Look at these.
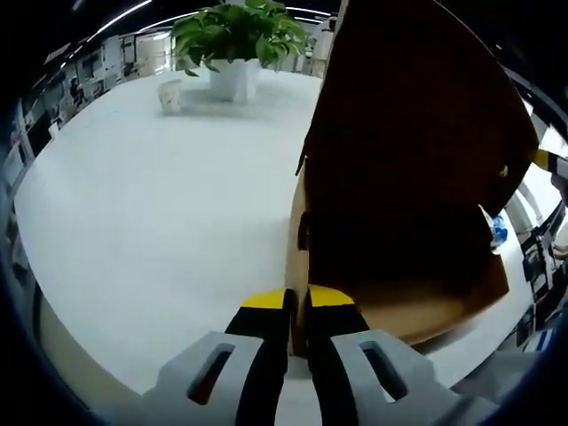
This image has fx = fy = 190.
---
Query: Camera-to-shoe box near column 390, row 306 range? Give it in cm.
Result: 16.6 centimeters
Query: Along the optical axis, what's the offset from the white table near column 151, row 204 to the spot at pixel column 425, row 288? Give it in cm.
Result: -2.9 centimeters
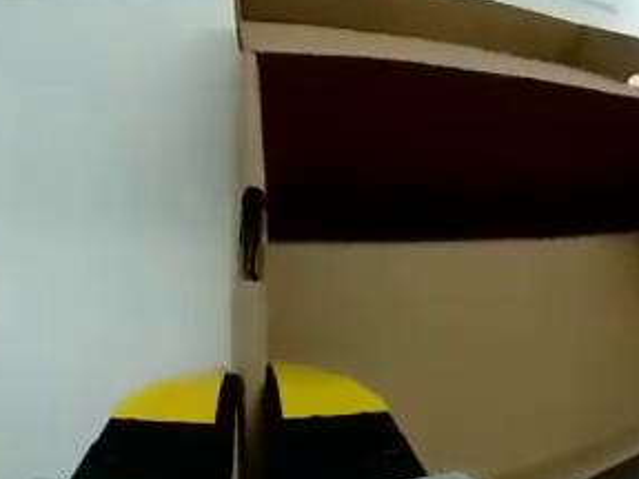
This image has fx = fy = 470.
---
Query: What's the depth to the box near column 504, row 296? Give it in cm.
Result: 22.3 centimeters
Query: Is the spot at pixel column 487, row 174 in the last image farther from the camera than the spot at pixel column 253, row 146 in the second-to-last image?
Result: no
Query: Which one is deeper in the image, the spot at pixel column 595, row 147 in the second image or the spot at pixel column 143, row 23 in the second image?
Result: the spot at pixel column 143, row 23 in the second image
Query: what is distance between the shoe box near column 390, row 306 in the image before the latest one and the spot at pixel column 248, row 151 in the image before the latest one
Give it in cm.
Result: 30.6 centimeters
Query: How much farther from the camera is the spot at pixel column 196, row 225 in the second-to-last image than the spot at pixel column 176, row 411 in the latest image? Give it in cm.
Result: 11.1 centimeters
